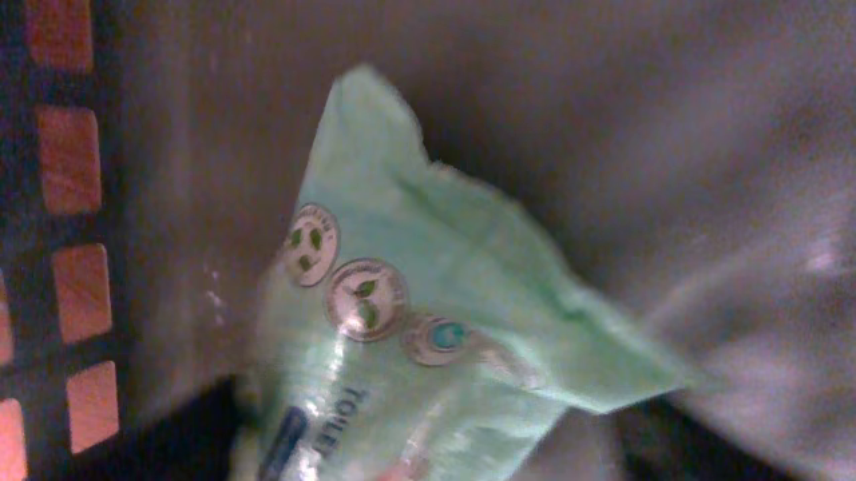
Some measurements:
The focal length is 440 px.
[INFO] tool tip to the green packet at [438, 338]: 2.3 cm
